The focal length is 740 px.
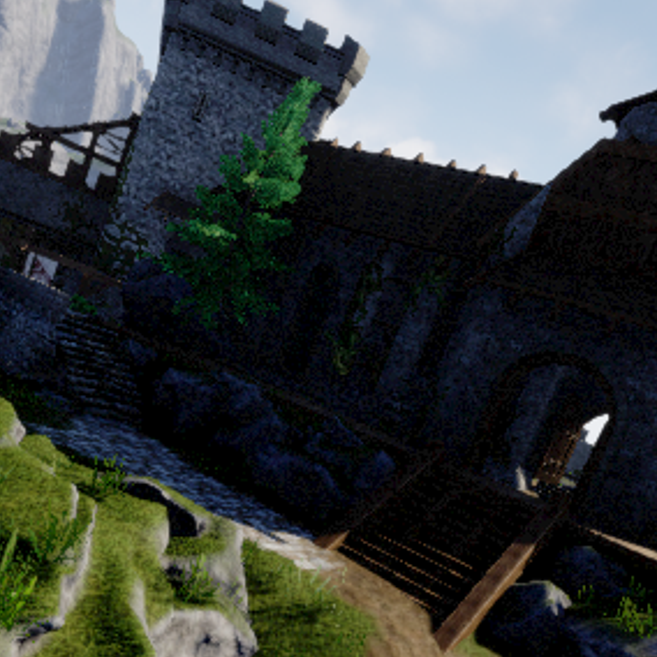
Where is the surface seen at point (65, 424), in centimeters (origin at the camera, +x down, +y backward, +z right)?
(220, -1615, -602)

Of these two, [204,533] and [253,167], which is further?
[253,167]

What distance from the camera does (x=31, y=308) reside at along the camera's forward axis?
67.1 feet

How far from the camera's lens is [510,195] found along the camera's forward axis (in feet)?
84.4

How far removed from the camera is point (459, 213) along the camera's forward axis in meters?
25.6

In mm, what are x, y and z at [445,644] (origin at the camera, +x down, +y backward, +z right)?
(5418, -12312, 1962)

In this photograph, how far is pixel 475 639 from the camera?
13.0 metres

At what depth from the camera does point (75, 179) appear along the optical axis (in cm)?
4482

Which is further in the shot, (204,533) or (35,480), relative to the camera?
(204,533)

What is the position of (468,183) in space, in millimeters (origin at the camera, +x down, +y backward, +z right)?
(-4634, -26587, 4494)

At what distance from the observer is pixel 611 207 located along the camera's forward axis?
787 inches

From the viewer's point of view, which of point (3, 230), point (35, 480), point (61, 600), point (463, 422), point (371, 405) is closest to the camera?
point (61, 600)

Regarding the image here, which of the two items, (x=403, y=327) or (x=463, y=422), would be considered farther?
(x=403, y=327)

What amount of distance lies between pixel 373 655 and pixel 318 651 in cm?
95

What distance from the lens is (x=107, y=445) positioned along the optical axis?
15698 millimetres

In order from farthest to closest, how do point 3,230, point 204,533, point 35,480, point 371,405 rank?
1. point 3,230
2. point 371,405
3. point 204,533
4. point 35,480

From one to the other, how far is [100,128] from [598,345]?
1401 inches

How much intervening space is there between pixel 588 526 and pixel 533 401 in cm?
1079

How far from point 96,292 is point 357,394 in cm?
2075

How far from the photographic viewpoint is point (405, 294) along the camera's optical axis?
25.0m

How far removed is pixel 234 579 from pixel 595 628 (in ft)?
22.8

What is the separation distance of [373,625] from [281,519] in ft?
12.7

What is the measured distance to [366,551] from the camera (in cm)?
1516
